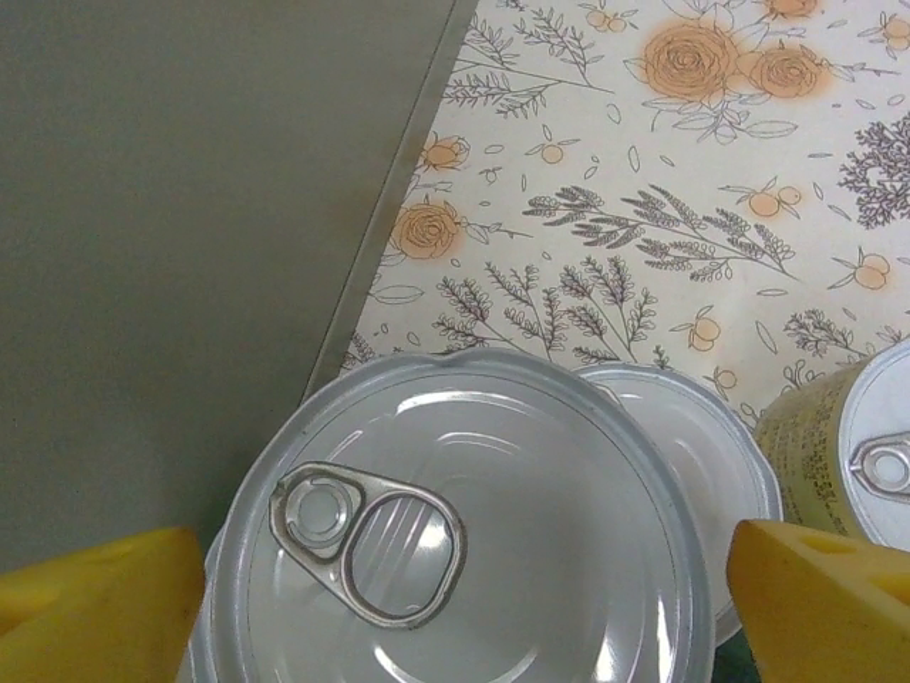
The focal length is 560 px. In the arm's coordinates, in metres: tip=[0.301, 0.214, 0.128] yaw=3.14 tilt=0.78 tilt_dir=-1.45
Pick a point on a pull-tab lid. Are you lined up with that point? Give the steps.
Pull-tab lid: at (455, 527)
Spot straight below the gripper: (466, 552)
Error right in the picture ≈ 0.000 m
Error up in the picture ≈ 0.004 m
Picture right, in the arm's axes = (cos(yaw), sin(yaw)) = (cos(3.14), sin(3.14)) = (-1.000, 0.002)
Picture up, in the arm's axes = (-sin(yaw), cos(yaw)) = (-0.002, -1.000)
Move = error right × picture right + error up × picture up = 0.000 × (-1.000, 0.002) + 0.004 × (-0.002, -1.000) = (0.000, -0.004) m
Target = tip + move = (0.301, 0.214) + (0.000, -0.004) = (0.301, 0.210) m
Length of the move = √(0.000² + (-0.004)²) = 0.004 m
Lined up (within 0.02 m)? 0.004 < 0.02, so yes
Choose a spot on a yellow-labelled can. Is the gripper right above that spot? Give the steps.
Yellow-labelled can: at (839, 441)
Spot straight below the gripper: (466, 552)
Error right in the picture ≈ 0.092 m
Error up in the picture ≈ 0.023 m
Picture right, in the arm's axes = (cos(yaw), sin(yaw)) = (cos(3.14), sin(3.14)) = (-1.000, 0.002)
Picture up, in the arm's axes = (-sin(yaw), cos(yaw)) = (-0.002, -1.000)
Move = error right × picture right + error up × picture up = 0.092 × (-1.000, 0.002) + 0.023 × (-0.002, -1.000) = (-0.092, -0.023) m
Target = tip + move = (0.301, 0.214) + (-0.092, -0.023) = (0.209, 0.191) m
Length of the move = √((-0.092)² + (-0.023)²) = 0.095 m
Lined up (within 0.02 m)? 0.095 ≥ 0.02, so no
